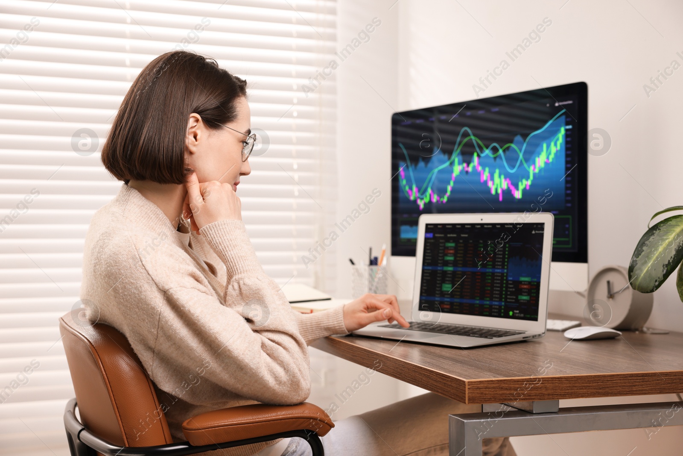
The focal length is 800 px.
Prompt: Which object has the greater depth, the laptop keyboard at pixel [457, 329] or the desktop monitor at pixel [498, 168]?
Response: The desktop monitor

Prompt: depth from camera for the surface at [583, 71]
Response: Approx. 1.96 metres

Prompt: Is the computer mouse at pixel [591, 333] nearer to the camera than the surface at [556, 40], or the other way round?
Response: The computer mouse at pixel [591, 333]

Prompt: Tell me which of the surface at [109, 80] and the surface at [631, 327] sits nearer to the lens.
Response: The surface at [631, 327]

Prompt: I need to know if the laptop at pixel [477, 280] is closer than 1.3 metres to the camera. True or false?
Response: False

